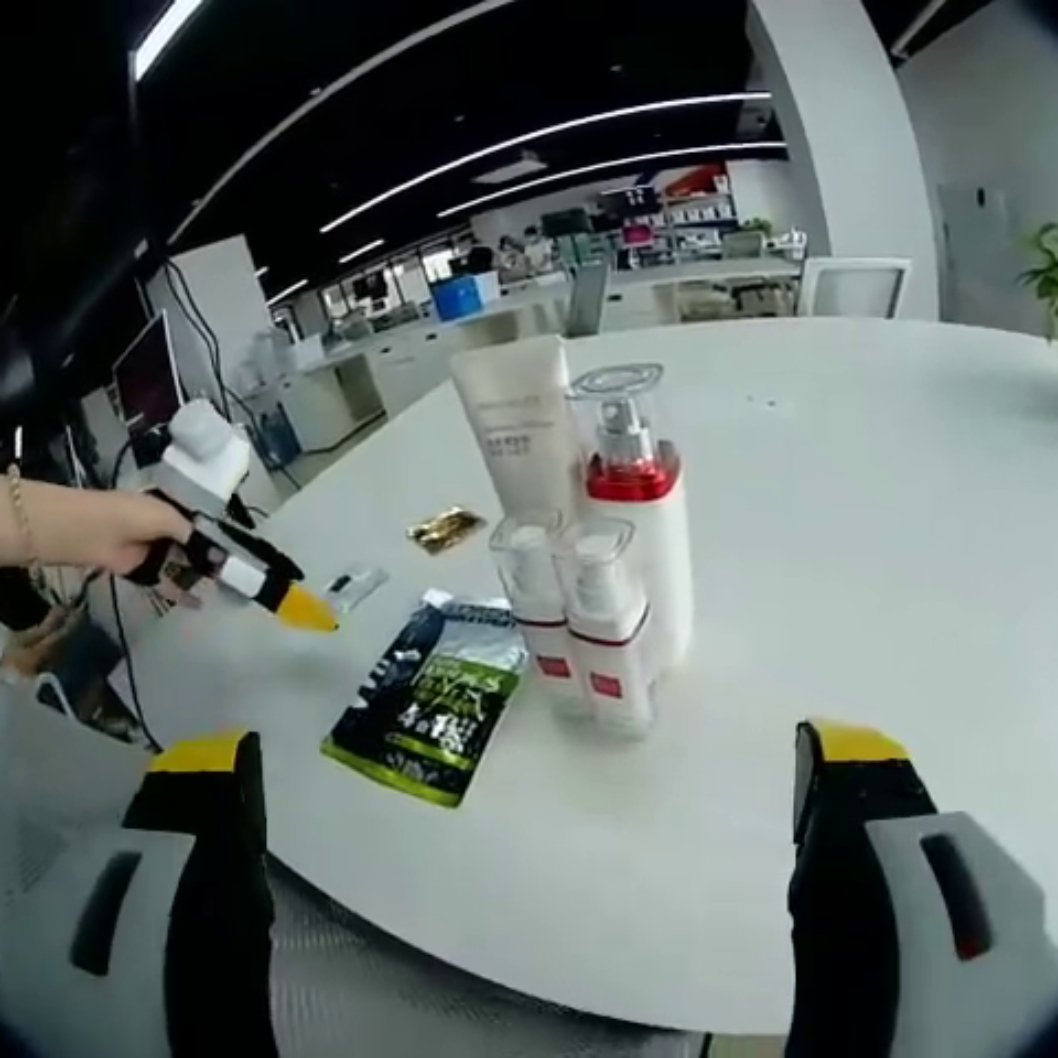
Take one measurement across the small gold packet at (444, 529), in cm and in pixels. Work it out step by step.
Real size ≈ 6.4 cm
Endpoints: (418, 543), (475, 514)
Size in pixels = √((475 - 418)² + (543 - 514)²) = 64 px
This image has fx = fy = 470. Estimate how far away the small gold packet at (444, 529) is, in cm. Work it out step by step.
Distance from the camera = focal length × real size / size in pixels = 470 × 6.4 / 64 = 47.0 cm
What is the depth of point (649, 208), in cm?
377.0
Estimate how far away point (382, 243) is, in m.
4.843
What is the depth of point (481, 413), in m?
0.212
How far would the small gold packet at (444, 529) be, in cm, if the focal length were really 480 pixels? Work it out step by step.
Distance from the camera = focal length × real size / size in pixels = 480 × 6.4 / 64 = 48.0 cm
